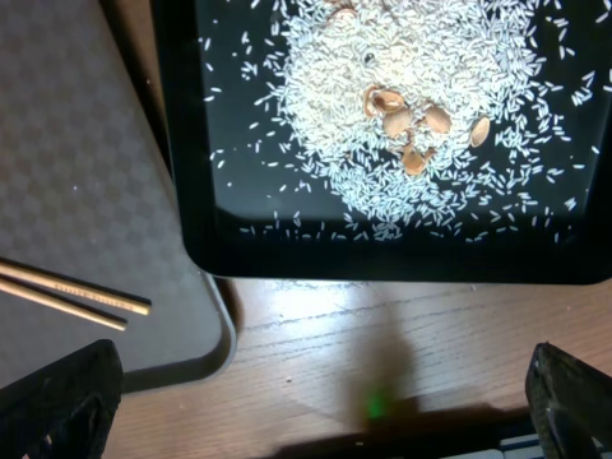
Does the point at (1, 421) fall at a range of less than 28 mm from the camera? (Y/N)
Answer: N
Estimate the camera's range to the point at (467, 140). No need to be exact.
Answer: ~254 mm
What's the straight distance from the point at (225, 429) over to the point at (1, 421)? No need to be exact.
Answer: ~338 mm
